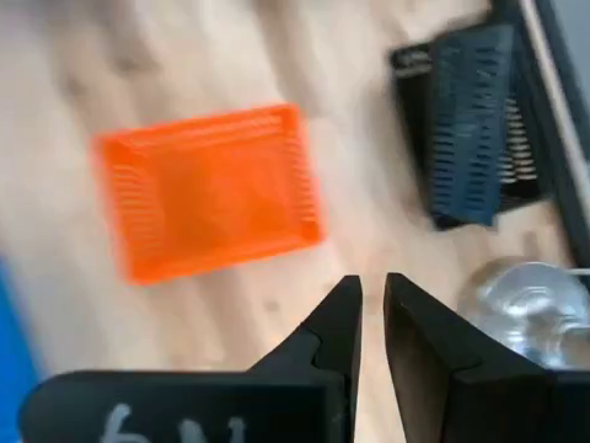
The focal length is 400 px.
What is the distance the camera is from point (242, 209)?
1.178 feet

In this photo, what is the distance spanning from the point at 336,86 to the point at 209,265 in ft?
0.65

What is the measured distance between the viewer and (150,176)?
35.1 centimetres

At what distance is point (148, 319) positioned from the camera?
36.0 cm

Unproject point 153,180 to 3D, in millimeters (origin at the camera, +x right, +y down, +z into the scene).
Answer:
(-121, -35, 352)

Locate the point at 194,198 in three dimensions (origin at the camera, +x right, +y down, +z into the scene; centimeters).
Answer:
(-8.6, -2.0, 35.5)

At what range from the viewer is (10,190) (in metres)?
0.35

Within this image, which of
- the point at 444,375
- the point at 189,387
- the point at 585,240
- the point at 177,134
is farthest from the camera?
the point at 585,240

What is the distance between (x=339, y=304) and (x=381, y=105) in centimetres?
32.2

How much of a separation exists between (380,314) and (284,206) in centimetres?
14.0

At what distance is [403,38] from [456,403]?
14.92 inches

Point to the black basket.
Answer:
(477, 123)

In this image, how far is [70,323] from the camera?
0.35 metres

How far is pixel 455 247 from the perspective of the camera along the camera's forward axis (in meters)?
0.38

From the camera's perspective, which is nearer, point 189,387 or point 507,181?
point 189,387

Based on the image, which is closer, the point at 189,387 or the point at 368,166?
the point at 189,387

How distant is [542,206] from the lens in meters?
0.39

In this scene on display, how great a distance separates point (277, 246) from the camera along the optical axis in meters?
0.33
